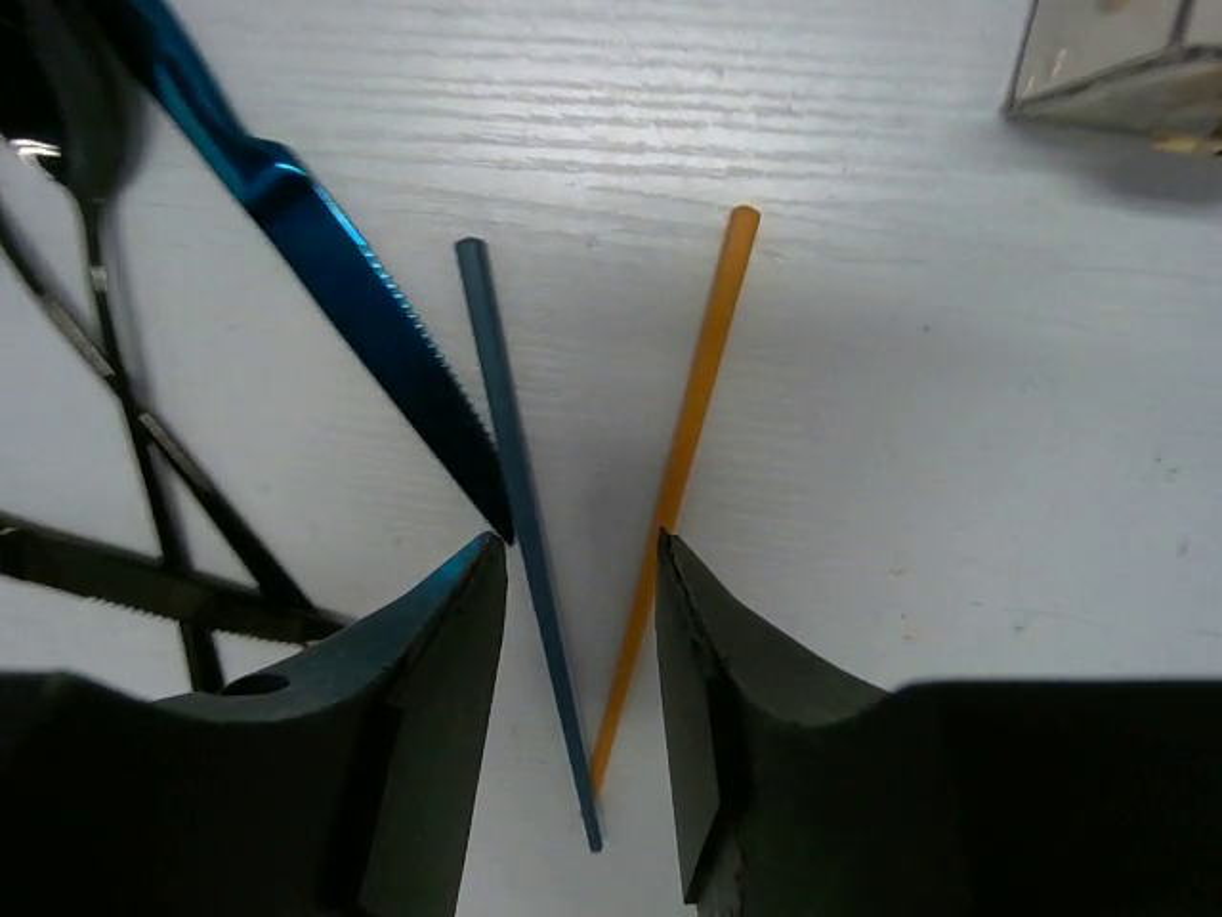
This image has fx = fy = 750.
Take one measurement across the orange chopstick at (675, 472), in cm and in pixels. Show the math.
Real size ≈ 17.5 cm
Endpoints: (592, 778), (748, 207)
Size in pixels = √((748 - 592)² + (778 - 207)²) = 592 px
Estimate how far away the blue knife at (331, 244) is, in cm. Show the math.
Real size ≈ 1.9 cm
Endpoints: (297, 272), (354, 227)
Size in pixels = √((354 - 297)² + (272 - 227)²) = 73 px
Depth = focal length × real size / size in pixels = 750 × 1.9 / 73 = 19.5 cm
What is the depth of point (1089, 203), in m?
0.180
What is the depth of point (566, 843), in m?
0.245
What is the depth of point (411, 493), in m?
0.211
